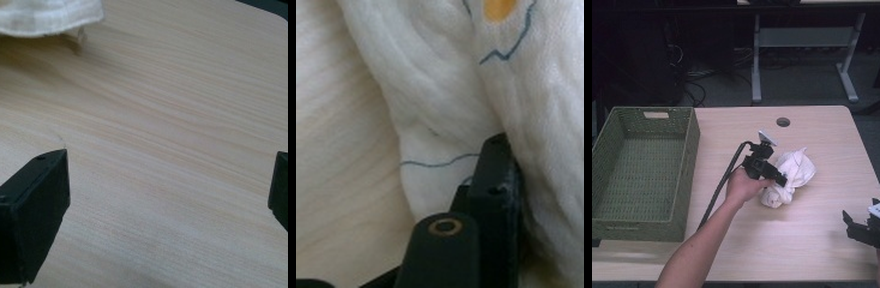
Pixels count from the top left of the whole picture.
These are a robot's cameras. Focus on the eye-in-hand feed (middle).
What distance separates the spot at pixel <405, 92> from the camera?
(A) 0.058 meters
(B) 0.203 meters
(C) 0.031 meters
(D) 0.109 meters
(D) 0.109 meters
Say whether the spot at pixel <409, 204> sits closer to the lens than the spot at pixel <513, 103> does.
(A) Yes
(B) No
(B) No
What's the z-distance of the printed egg near <502, 1> from the camera?
(A) 0.128 meters
(B) 0.198 meters
(C) 0.082 meters
(D) 0.053 meters
(C) 0.082 meters
Depth to the spot at pixel <337, 226>, please.
(A) 0.511 meters
(B) 0.135 meters
(C) 0.263 meters
(D) 0.994 meters
(B) 0.135 meters
Is the separation between the spot at pixel <375, 6> and the camera under 0.2 meters?
(A) No
(B) Yes
(B) Yes
